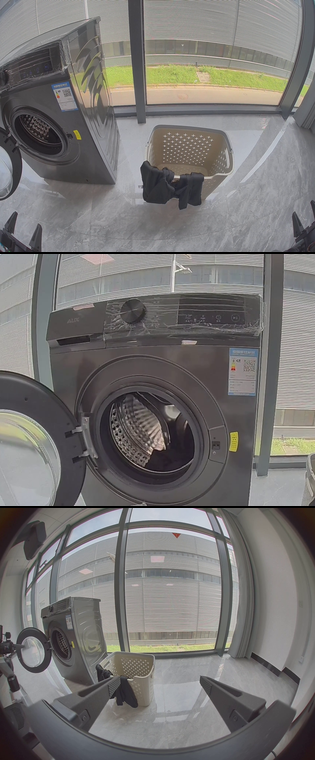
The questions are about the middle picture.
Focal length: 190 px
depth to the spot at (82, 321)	20.9 inches
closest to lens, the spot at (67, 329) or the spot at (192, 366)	The spot at (192, 366)
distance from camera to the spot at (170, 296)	17.7 inches
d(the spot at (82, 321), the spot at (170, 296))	9.6 inches
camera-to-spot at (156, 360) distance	18.7 inches
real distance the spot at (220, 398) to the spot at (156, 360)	7.0 inches
